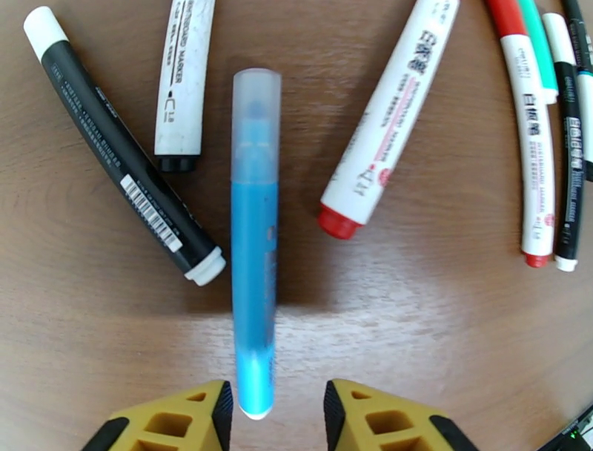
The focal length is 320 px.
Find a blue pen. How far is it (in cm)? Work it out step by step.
Location: (254, 259)
Endpoints: (231, 243), (277, 244)
Size in pixels = √((277 − 231)² + (244 − 243)²) = 46 px
True size ≈ 1.5 cm
Distance = focal length × true size ÷ size in pixels = 320 × 1.5 ÷ 46 = 10.4 cm
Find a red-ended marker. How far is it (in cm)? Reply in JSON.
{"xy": [389, 119], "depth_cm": 8.7}
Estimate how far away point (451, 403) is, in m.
0.139
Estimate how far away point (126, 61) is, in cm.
9.3
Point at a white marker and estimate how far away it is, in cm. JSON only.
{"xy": [181, 81], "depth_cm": 8.4}
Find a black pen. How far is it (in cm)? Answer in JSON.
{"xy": [118, 148], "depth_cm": 8.8}
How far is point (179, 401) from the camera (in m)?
0.074
